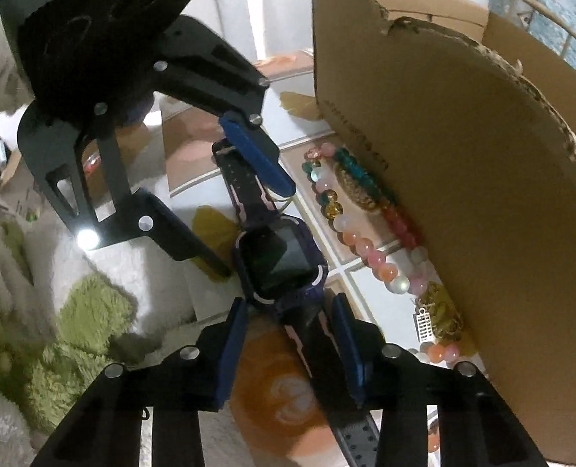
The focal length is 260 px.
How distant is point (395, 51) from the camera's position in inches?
3.48

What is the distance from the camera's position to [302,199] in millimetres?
161

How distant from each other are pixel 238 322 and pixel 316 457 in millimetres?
80

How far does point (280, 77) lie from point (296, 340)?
0.787ft

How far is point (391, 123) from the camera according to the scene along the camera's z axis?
0.395 ft

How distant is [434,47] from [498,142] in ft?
0.14

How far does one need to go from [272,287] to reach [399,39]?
13.0cm

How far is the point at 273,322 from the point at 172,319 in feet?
0.20

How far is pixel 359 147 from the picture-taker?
165 millimetres

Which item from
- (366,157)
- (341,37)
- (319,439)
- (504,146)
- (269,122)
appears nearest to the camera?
(504,146)

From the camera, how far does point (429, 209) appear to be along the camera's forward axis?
12.0 centimetres

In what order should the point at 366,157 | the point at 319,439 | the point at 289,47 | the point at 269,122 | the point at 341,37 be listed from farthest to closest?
1. the point at 289,47
2. the point at 269,122
3. the point at 366,157
4. the point at 341,37
5. the point at 319,439

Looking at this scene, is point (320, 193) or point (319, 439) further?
point (320, 193)

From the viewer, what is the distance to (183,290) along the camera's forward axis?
141mm

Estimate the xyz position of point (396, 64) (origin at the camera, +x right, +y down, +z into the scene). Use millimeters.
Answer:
(49, -77, 93)

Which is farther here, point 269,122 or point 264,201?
point 269,122

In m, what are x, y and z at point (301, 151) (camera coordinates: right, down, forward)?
(0.009, -0.059, 0.181)

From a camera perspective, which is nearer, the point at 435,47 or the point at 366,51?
the point at 435,47

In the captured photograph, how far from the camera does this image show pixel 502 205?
0.07 metres

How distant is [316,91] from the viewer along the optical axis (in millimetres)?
186

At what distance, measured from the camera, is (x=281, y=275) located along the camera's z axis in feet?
0.41

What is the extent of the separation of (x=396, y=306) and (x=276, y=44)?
130.3cm

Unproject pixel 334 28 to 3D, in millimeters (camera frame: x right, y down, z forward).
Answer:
(27, -121, 118)
